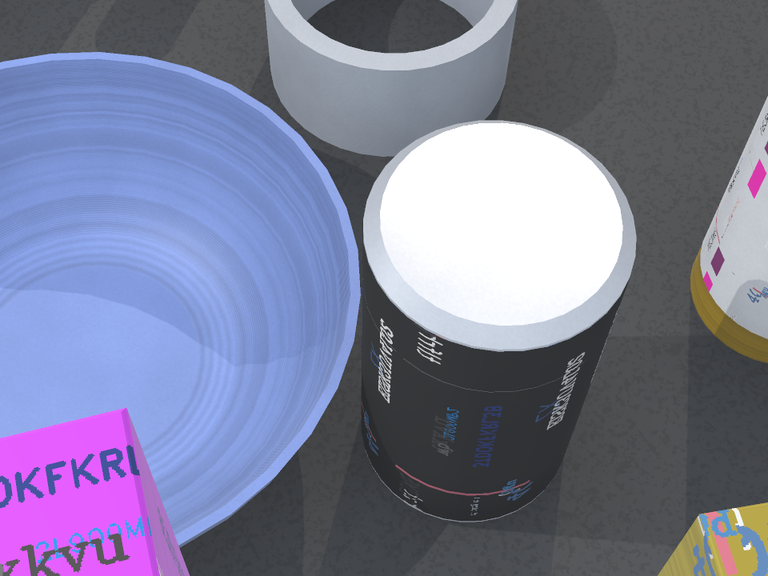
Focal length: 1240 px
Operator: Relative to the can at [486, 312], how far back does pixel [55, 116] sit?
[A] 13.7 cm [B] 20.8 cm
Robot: A
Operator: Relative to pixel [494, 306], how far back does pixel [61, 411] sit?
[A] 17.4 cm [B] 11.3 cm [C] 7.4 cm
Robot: B
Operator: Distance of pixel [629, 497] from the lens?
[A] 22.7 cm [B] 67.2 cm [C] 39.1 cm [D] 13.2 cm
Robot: C
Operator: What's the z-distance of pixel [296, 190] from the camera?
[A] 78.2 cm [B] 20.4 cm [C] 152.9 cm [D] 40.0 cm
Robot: D
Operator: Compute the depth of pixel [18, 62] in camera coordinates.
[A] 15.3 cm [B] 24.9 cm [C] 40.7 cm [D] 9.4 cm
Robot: C
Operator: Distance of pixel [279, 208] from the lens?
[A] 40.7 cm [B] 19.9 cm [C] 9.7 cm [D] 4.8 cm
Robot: A
